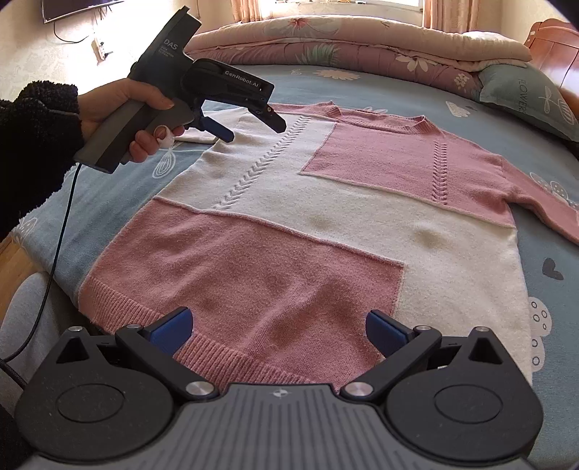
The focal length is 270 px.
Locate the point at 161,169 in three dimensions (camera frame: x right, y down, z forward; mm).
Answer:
(-178, -119, 367)

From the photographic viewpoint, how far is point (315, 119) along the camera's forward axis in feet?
1.474

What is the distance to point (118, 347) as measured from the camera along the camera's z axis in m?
0.077

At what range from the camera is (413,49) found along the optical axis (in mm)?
669

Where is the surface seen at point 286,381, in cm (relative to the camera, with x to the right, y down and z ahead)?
(0.4, 9.0, 16.8)

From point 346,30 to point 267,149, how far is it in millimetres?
768

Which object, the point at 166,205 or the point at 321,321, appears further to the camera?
the point at 166,205

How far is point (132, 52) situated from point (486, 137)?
2.265 metres

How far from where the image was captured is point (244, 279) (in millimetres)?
228

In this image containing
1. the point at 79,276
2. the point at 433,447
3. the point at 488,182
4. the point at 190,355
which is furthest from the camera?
the point at 488,182

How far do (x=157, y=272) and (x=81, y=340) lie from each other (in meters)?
0.177

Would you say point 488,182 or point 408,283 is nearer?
point 408,283

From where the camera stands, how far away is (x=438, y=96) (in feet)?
1.964

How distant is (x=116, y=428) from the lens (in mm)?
38

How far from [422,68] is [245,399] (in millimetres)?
1034

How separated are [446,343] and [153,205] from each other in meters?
0.317

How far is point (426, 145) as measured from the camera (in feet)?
1.206

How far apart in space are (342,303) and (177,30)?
286 mm

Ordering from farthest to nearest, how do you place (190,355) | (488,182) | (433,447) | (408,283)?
1. (488,182)
2. (408,283)
3. (190,355)
4. (433,447)

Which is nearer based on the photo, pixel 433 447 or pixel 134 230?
pixel 433 447

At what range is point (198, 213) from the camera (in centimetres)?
28.6

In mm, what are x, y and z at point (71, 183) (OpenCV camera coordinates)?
(-400, -126, 391)

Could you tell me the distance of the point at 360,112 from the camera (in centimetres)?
46.3
